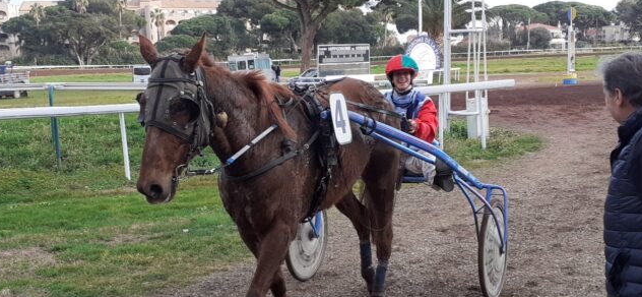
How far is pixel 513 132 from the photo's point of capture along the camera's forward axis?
14300mm

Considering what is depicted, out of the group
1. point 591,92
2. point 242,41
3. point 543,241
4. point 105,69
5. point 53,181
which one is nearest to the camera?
point 543,241

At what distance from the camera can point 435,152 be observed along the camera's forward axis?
4.73 m

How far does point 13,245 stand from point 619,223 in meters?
5.74

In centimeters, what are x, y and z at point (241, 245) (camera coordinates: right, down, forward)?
(-73, 89, 657)

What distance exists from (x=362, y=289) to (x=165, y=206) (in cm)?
368

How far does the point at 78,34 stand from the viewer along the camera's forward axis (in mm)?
60013

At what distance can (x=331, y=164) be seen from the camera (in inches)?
156

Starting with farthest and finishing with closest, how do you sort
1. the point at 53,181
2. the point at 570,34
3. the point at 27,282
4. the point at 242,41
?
1. the point at 242,41
2. the point at 570,34
3. the point at 53,181
4. the point at 27,282

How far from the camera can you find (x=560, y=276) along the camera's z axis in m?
5.45

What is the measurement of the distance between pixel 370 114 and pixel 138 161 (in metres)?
6.79

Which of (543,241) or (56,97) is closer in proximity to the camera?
(543,241)

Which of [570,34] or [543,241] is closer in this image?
[543,241]

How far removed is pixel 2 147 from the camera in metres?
11.1

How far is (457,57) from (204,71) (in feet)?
163

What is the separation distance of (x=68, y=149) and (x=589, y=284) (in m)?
8.37

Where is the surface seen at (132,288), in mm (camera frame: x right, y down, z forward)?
(-1404, 1040, 5335)

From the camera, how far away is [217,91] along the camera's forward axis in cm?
343

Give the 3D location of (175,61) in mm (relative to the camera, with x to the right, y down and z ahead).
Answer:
(-649, -386, 3225)

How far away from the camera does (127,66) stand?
50.3 metres

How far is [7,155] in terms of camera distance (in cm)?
1066

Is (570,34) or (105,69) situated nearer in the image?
(570,34)

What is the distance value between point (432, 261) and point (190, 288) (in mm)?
2006
